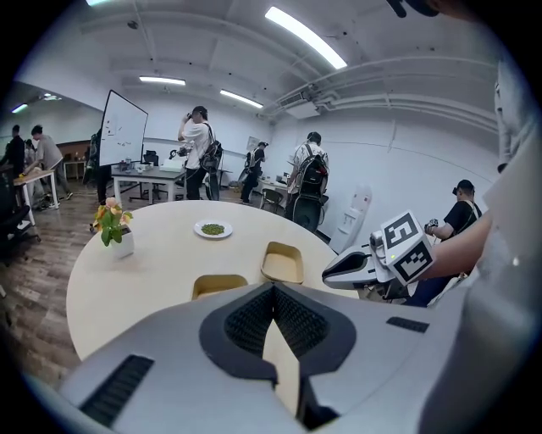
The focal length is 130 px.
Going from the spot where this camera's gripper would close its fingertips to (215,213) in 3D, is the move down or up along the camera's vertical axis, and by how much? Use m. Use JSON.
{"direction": "up", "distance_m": 0.088}

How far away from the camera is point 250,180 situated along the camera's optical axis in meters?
3.345

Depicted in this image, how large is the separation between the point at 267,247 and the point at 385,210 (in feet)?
7.543

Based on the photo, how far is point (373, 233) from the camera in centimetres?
19.2

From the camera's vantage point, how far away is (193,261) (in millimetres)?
323

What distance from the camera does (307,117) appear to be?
294.2cm

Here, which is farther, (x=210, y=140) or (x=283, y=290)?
(x=210, y=140)

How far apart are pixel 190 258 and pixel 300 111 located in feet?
12.903

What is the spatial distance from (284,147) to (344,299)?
180.51 inches

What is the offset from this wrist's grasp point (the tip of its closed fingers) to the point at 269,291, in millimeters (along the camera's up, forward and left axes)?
(-5, -14, 9)

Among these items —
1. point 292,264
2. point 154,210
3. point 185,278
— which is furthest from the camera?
point 154,210

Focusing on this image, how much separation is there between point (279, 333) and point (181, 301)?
0.208m

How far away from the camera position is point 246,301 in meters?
0.070

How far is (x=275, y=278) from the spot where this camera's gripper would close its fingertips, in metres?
0.237

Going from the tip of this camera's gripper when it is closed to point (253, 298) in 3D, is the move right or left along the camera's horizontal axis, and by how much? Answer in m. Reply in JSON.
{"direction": "left", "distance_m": 0.019}

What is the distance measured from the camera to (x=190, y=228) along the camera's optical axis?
0.468 meters

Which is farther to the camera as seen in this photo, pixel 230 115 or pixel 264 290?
pixel 230 115

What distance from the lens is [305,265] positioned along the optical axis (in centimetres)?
43.6

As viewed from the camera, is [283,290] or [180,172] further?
[180,172]

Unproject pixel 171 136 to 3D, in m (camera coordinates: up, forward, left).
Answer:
(2.598, 2.981, 3.087)

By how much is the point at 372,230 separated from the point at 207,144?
111.61 inches

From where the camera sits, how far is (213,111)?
10.790 ft

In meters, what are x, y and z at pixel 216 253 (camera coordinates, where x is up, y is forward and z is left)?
(-0.109, 0.381, 0.172)

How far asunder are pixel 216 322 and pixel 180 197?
3396 millimetres

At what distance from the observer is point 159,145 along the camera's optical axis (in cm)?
290.3

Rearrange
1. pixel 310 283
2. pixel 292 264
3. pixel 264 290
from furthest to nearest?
pixel 292 264
pixel 310 283
pixel 264 290

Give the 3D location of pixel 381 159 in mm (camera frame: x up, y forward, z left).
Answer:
(1040, 1706, -1925)
